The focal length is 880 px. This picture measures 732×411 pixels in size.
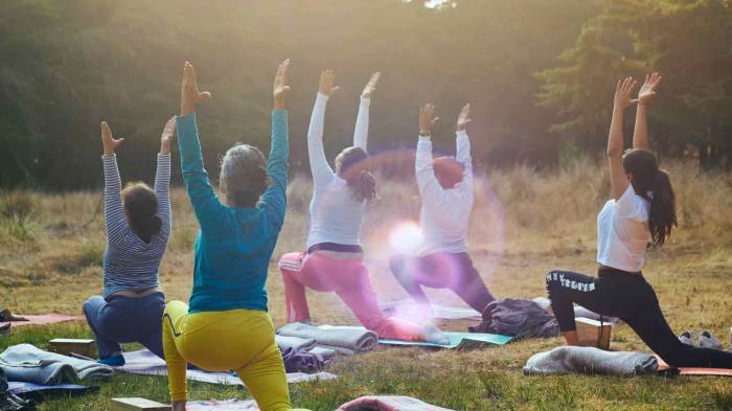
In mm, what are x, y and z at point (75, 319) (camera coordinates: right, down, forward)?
(-2457, 965, 7477)

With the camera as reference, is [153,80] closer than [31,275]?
No

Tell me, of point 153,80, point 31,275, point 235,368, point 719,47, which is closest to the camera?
point 235,368

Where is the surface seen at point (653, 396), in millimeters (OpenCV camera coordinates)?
(1328, 886, 4086)

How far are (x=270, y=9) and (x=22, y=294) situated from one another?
985 inches

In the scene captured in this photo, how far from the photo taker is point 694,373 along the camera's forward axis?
182 inches

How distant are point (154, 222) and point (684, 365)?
296 centimetres

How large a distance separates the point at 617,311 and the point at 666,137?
69.7ft

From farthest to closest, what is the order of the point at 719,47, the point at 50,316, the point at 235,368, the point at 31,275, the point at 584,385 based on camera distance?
the point at 719,47 > the point at 31,275 > the point at 50,316 > the point at 584,385 > the point at 235,368

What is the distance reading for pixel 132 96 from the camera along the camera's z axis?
1104 inches

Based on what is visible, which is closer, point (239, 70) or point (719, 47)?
point (719, 47)

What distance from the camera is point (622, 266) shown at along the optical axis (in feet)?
15.9

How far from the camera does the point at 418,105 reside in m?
32.1

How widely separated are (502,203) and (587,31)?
8.30m

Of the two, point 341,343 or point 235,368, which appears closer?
point 235,368

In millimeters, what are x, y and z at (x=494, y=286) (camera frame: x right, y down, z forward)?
(1427, 897, 9836)

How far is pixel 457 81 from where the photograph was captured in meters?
33.8

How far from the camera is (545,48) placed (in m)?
32.3

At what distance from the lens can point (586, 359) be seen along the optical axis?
15.4 feet

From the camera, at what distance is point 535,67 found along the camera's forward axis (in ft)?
105

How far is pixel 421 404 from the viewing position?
3719 millimetres

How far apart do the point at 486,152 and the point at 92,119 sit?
13.6m

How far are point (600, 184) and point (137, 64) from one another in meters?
18.2
